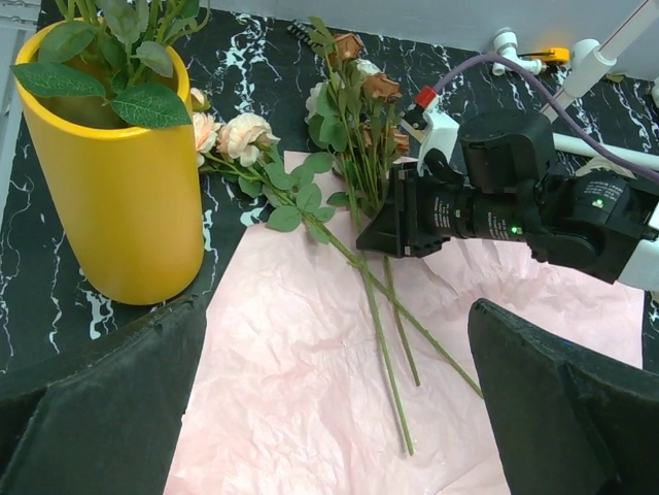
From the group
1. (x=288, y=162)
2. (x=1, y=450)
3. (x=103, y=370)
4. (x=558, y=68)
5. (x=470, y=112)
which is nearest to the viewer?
(x=1, y=450)

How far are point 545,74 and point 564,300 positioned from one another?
1.467 feet

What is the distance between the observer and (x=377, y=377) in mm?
499

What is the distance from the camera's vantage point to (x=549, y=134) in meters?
0.355

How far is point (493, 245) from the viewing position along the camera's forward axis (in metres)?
0.611

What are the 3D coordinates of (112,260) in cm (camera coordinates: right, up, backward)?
(-17.6, -1.1, -36.6)

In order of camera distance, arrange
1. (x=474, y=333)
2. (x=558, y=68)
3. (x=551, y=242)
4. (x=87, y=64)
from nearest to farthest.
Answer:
1. (x=474, y=333)
2. (x=87, y=64)
3. (x=551, y=242)
4. (x=558, y=68)

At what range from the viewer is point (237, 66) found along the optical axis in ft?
2.050

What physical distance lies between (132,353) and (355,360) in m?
0.421

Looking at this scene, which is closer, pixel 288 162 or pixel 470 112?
pixel 288 162

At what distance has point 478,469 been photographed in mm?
488

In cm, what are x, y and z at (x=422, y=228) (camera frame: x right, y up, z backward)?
(9.6, 2.0, -45.7)

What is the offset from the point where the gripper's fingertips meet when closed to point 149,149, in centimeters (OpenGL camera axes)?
(-10.5, 7.6, -10.9)

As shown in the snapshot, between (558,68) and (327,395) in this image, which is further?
(558,68)

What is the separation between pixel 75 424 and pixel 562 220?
373 mm

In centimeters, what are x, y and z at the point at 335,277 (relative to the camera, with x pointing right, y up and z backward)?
(0.7, -3.6, -53.1)

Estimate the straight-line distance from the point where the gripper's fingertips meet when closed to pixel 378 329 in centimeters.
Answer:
38.1

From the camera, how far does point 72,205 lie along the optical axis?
303 mm

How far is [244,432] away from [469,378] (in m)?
0.266

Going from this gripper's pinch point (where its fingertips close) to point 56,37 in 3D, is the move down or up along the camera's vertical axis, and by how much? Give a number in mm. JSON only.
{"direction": "up", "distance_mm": 136}

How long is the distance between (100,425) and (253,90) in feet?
1.931

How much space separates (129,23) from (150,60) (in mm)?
26

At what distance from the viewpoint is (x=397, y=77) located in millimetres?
703

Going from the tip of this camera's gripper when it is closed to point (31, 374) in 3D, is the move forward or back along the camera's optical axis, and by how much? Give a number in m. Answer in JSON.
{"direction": "back", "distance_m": 0.066}

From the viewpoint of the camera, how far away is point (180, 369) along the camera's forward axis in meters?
0.129

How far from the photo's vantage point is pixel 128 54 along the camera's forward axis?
25.7 centimetres

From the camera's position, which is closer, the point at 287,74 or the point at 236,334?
the point at 236,334
